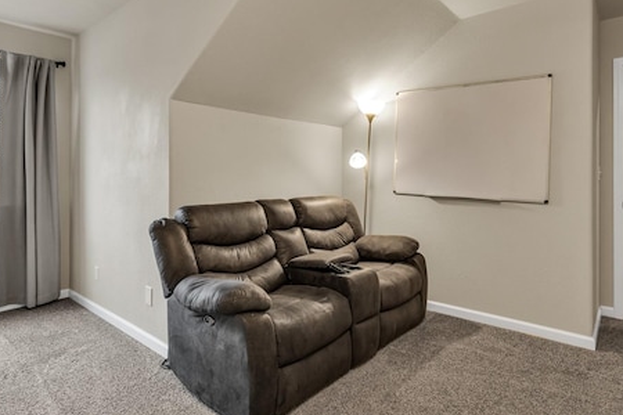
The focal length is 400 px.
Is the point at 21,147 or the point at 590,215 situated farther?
the point at 21,147

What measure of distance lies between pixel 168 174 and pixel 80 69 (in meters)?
1.88

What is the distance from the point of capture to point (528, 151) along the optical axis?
9.47 feet

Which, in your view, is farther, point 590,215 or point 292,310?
point 590,215

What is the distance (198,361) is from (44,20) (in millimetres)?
3128

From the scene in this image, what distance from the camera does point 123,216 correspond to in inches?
122

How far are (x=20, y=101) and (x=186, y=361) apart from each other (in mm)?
2756

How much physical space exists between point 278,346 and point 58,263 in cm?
281

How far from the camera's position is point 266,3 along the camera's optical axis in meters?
2.28

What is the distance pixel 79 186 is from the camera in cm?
370

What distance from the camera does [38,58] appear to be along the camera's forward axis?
3.51 m

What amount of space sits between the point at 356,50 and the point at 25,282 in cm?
341

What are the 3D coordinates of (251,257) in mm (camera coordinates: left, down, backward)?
(385, 317, -2643)

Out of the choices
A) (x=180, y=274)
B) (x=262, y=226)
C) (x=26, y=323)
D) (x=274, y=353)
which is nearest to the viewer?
(x=274, y=353)

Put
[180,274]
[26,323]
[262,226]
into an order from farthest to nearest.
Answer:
[26,323] > [262,226] > [180,274]

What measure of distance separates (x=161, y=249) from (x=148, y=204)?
0.63m

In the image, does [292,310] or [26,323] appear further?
[26,323]

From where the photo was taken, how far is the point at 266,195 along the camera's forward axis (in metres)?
3.26

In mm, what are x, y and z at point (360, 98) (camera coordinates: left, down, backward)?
(-454, -1005, -3607)

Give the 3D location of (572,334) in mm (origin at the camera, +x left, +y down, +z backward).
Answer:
(-1811, 869, -2797)

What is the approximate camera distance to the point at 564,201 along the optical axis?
279 centimetres

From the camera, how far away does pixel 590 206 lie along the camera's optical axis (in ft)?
8.81

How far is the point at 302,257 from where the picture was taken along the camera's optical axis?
8.83 ft
